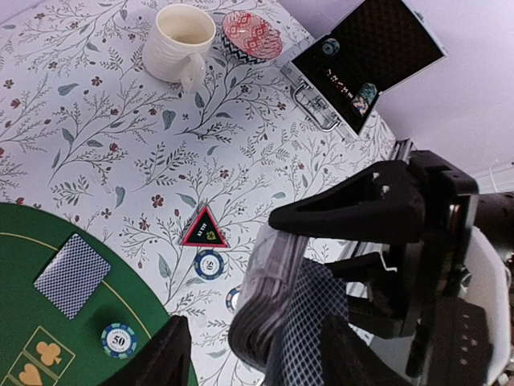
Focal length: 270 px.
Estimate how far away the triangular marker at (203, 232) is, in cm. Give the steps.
True span ~ 5.3 cm
Endpoints: (181, 244), (217, 226)
Span in the image = sqrt((217 - 181)**2 + (244 - 226)**2) = 40 px
Distance from the camera = focal length * true span / span in the image = 270 * 5.3 / 40 = 35.8 cm
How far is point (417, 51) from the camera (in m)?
0.47
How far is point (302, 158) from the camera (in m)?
0.47
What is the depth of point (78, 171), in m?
0.29
